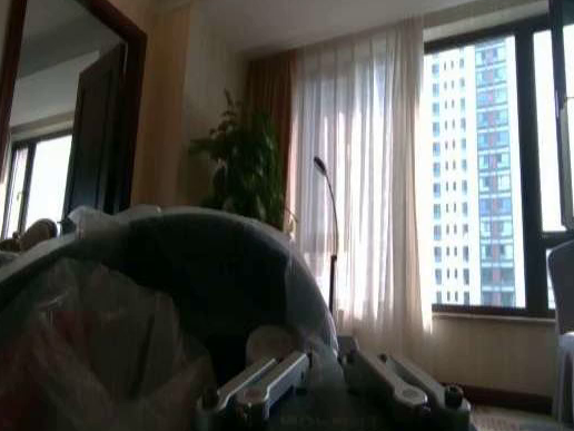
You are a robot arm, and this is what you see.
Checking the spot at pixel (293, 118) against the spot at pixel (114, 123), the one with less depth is the spot at pixel (114, 123).
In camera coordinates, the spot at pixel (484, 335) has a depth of 2.56 m.
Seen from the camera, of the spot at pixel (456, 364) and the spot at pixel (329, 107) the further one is the spot at pixel (329, 107).
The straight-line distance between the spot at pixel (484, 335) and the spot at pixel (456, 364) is 0.26 m.
